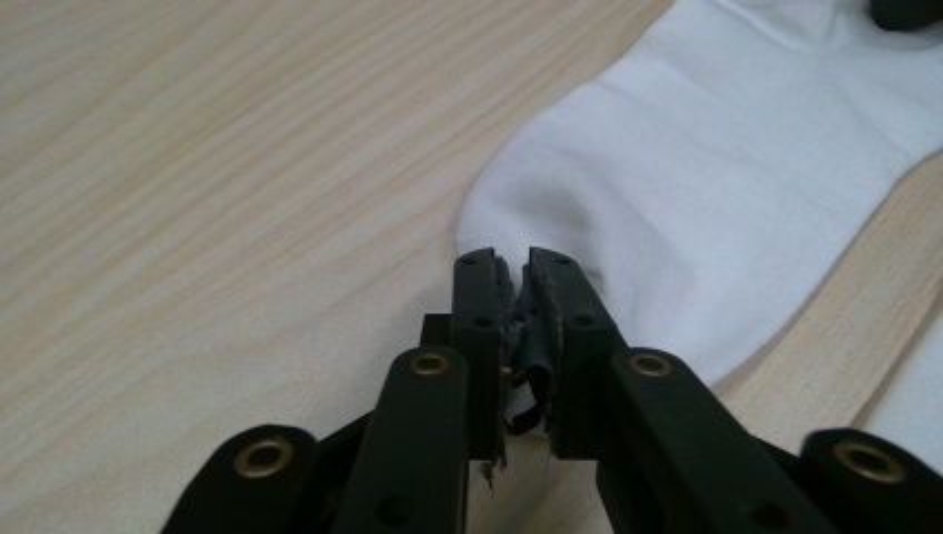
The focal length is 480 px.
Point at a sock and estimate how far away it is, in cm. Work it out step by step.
Pixel: (701, 174)
Opposite edges: (615, 65), (837, 257)
Size in the image = sqrt((837 - 615)^2 + (257 - 65)^2) = 294 px
Physical size: about 8.2 cm
Depth = focal length * physical size / size in the image = 480 * 8.2 / 294 = 13.4 cm
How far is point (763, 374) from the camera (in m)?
0.108
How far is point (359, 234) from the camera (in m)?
0.125
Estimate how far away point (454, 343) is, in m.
0.073
